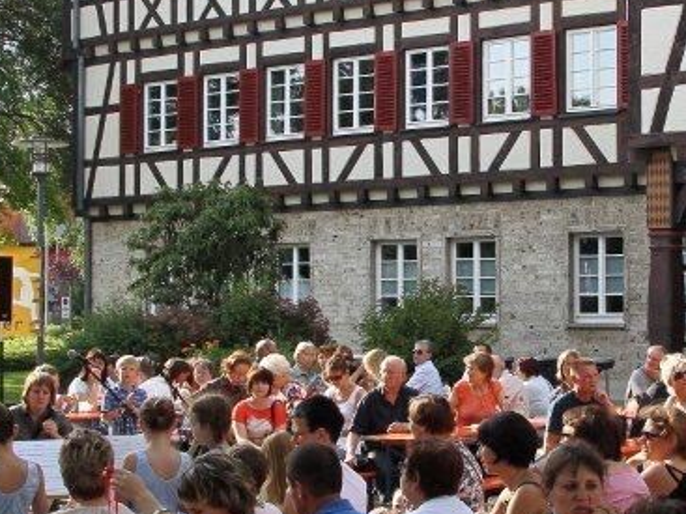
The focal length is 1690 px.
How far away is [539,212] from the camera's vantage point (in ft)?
84.1

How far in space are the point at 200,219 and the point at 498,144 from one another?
4817mm

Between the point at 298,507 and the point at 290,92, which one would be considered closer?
the point at 298,507

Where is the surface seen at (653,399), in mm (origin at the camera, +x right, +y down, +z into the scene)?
(2820, 1291, 15168)

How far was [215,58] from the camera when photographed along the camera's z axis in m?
30.3

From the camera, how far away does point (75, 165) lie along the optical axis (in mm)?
33117

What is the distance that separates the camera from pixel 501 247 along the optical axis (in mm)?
26088

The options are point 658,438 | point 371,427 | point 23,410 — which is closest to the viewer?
point 658,438

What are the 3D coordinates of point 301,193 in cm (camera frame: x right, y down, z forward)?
(-69, -108, 2889)

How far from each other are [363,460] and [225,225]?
1383 centimetres

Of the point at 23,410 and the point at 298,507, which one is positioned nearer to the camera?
the point at 298,507

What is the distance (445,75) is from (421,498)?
2076 centimetres

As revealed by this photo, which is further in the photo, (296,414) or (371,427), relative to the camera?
(371,427)

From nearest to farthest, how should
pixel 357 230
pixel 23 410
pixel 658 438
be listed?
1. pixel 658 438
2. pixel 23 410
3. pixel 357 230

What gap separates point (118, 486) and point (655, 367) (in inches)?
391

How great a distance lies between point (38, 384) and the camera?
11415 millimetres

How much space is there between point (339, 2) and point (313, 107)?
71.5 inches

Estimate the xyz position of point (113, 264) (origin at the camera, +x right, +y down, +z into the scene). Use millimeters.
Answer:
(-4295, 144, 31966)

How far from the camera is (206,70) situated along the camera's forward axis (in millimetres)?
30539

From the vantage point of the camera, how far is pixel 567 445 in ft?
18.8

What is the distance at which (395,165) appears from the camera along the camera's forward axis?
27.6 meters

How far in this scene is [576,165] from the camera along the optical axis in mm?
25149

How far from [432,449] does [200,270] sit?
20.2 metres
